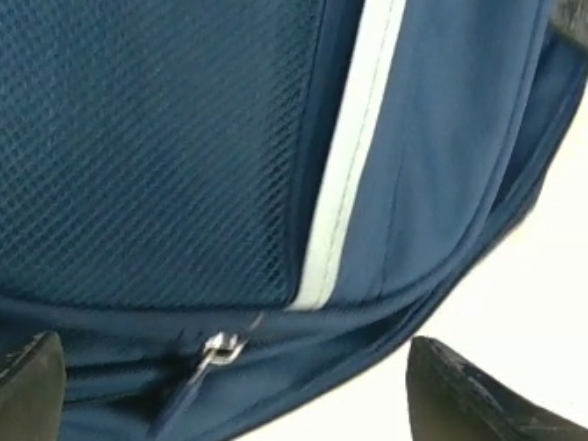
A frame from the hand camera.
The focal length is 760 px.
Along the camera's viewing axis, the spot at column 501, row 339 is 39.1cm out.
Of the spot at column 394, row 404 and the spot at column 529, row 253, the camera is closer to the spot at column 394, row 404.
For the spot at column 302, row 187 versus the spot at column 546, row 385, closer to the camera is the spot at column 302, row 187.
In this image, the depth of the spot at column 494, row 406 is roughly 10.6cm.
